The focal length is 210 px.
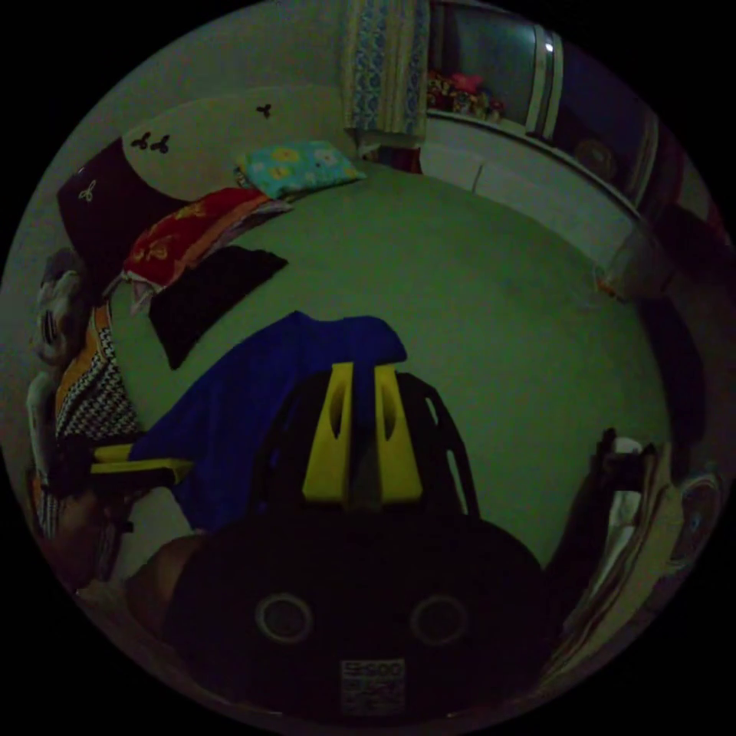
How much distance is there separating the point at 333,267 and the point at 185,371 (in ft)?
1.261

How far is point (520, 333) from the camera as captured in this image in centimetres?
36.6

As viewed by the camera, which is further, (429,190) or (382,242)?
(429,190)

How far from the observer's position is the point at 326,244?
504mm

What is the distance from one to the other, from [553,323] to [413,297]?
14.17 inches

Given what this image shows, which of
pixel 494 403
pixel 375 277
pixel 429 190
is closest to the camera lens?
pixel 494 403

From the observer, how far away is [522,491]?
0.234m

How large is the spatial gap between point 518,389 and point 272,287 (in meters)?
0.520

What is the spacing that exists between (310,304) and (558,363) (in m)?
0.514

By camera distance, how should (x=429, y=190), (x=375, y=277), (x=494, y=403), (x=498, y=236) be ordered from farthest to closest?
1. (x=429, y=190)
2. (x=498, y=236)
3. (x=375, y=277)
4. (x=494, y=403)

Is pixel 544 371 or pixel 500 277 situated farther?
pixel 500 277

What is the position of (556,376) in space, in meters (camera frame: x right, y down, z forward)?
(0.370, 0.008, 0.318)

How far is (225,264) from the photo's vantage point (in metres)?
0.441

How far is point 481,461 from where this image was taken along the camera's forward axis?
0.849ft

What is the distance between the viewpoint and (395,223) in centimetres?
57.8

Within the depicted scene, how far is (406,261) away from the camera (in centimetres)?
46.4

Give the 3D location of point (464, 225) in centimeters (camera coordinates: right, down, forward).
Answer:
(35.4, -52.2, 60.8)

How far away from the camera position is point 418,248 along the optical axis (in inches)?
19.57

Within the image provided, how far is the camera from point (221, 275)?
42.1cm

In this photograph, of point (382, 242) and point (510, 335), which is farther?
point (382, 242)

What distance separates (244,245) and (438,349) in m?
0.646

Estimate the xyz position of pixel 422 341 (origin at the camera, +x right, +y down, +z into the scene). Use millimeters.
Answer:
(97, -52, 351)

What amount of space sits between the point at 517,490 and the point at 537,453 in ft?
0.227
